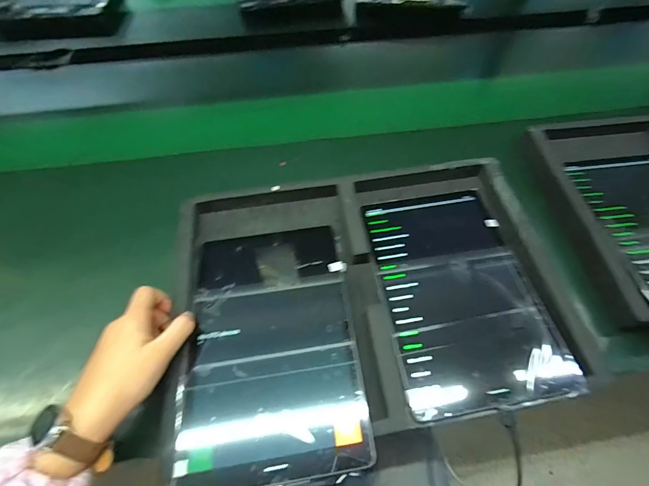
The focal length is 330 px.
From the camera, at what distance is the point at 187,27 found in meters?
0.866

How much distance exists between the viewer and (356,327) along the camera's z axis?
1.143ft

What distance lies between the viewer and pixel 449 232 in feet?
1.315

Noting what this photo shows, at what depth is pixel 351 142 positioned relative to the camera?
0.504 meters

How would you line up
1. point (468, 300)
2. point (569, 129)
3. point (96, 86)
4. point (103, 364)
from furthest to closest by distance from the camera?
point (96, 86) > point (569, 129) > point (468, 300) > point (103, 364)

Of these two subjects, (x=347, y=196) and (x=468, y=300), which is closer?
(x=468, y=300)

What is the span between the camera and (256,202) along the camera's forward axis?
0.455 meters

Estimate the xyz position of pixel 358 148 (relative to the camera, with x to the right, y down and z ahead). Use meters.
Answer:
(0.055, -0.151, 0.509)

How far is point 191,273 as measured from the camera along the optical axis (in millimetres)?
386

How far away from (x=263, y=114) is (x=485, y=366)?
2.049 ft

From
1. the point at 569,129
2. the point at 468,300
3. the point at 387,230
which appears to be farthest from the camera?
the point at 569,129

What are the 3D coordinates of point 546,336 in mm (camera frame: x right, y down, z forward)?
(227, 95, 328)

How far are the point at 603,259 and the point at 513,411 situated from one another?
221 mm

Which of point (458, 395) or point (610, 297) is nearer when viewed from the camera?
point (458, 395)

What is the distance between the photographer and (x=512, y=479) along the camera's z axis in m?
0.893

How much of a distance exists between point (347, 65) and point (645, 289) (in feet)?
3.194

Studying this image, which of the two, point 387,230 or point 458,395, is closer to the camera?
point 458,395

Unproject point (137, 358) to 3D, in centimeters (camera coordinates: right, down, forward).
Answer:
(-16.6, 10.2, 30.6)

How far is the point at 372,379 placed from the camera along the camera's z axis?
1.068 ft

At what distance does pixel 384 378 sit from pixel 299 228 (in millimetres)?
206

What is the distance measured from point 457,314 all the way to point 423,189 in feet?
0.598

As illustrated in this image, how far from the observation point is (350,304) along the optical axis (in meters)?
0.363

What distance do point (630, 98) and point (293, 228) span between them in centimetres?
67.5
